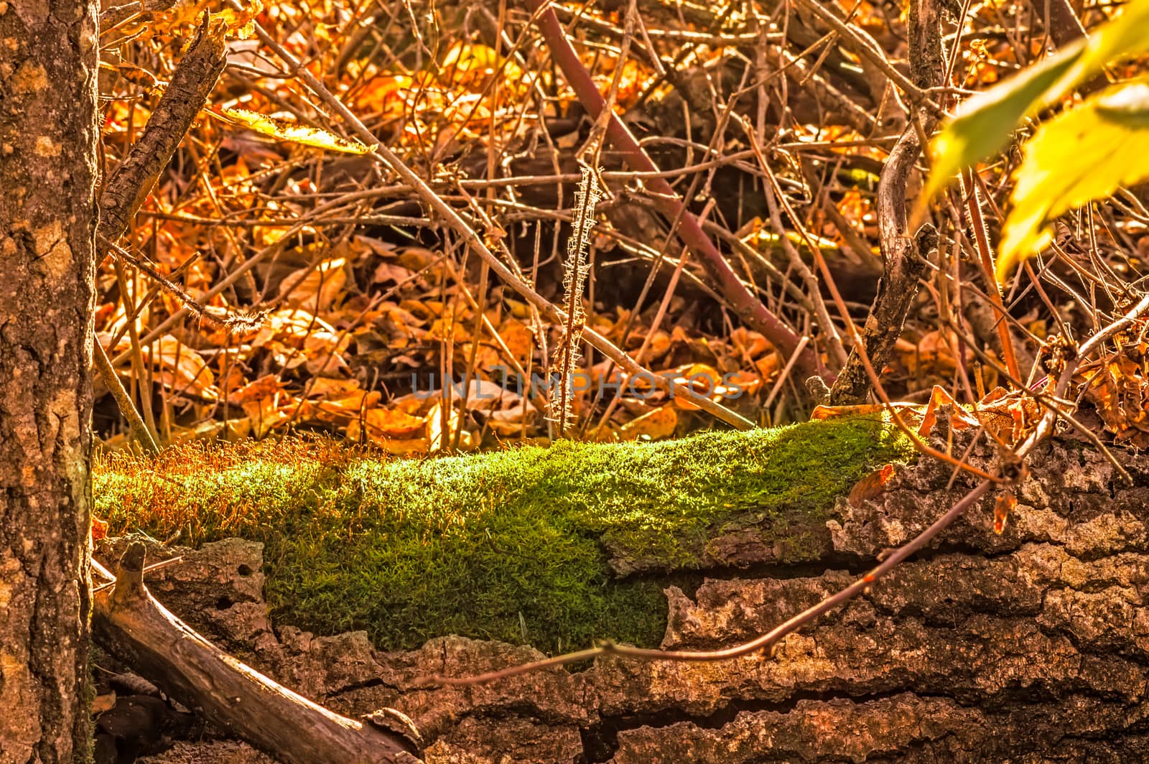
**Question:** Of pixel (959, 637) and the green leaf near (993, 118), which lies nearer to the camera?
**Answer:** the green leaf near (993, 118)

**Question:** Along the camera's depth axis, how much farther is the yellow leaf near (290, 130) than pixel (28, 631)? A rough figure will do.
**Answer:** 0.28 meters

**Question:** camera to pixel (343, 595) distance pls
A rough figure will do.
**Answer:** 1.05 meters

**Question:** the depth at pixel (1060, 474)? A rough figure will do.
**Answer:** 1.10 meters

